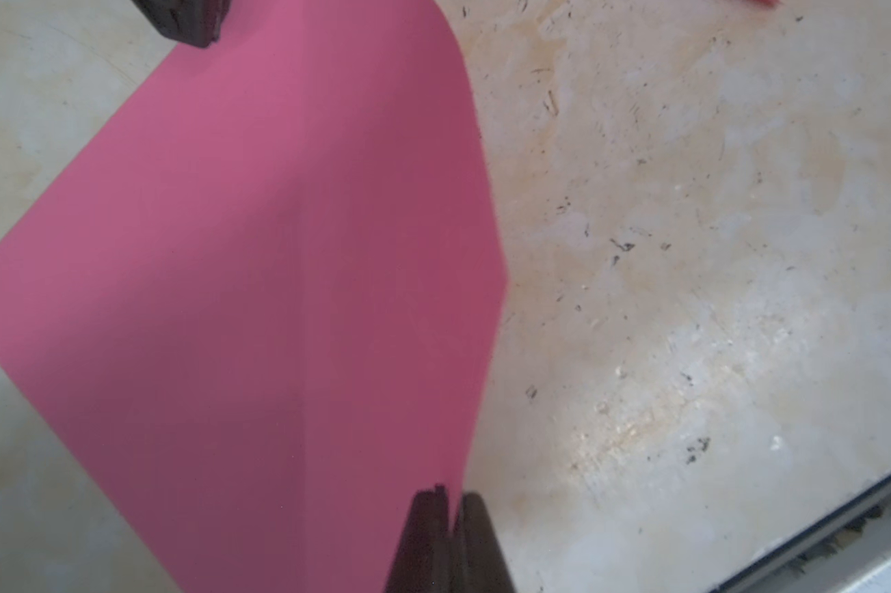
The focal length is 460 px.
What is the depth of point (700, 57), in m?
0.148
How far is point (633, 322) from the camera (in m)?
0.143
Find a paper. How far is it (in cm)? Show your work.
Location: (237, 298)
Opposite edges: (117, 508), (472, 104)
Size in the image = √((472 − 117)² + (508 − 104)²) = 538 px
True size ≈ 16.7 cm
Distance from the camera = focal length × true size / size in the image = 460 × 16.7 / 538 = 14.3 cm
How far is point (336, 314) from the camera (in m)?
0.147
